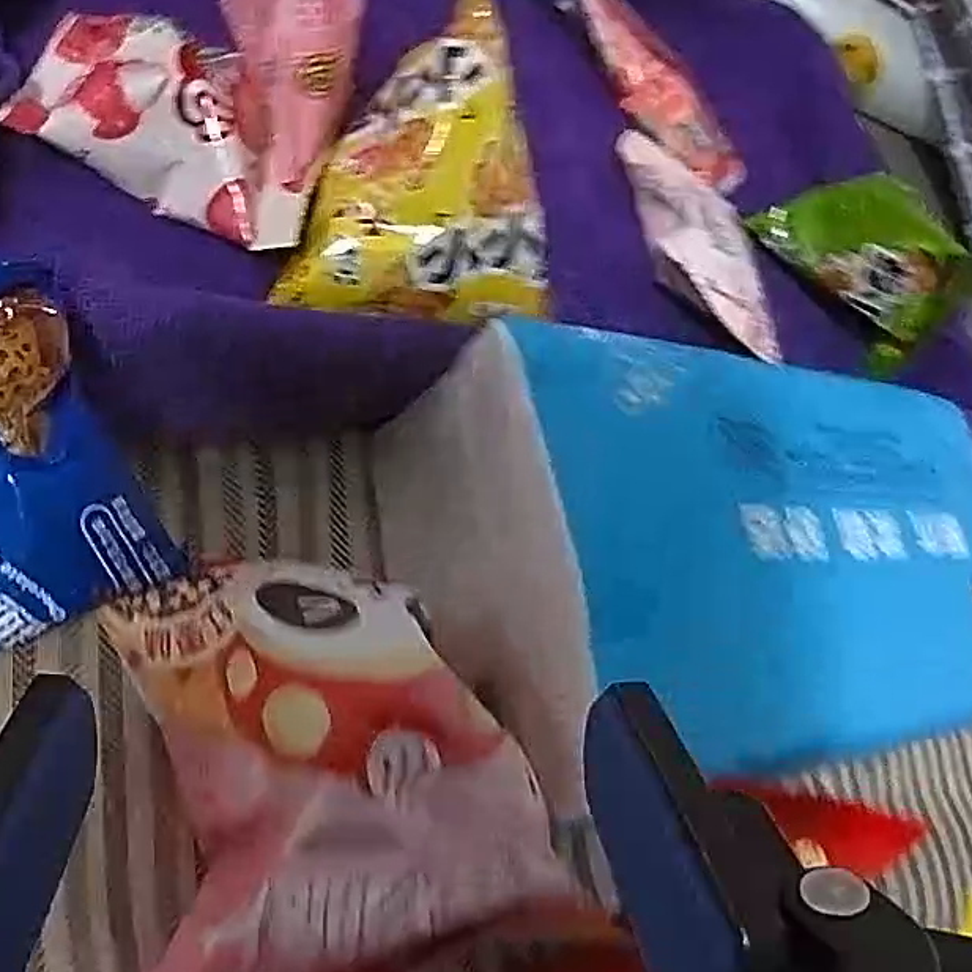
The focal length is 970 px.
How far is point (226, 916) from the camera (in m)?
0.12
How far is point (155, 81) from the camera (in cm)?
19.6
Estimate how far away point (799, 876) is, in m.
0.07
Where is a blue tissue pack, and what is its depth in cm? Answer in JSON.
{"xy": [780, 547], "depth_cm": 16.1}
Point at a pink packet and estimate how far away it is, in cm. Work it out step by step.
Pixel: (290, 7)
Edge pixels: (238, 71), (351, 59)
Apparent size = √((351 − 238)² + (71 − 59)²) = 114 px
Actual size ≈ 2.5 cm
Depth = focal length × actual size / apparent size = 970 × 2.5 / 114 = 21.3 cm
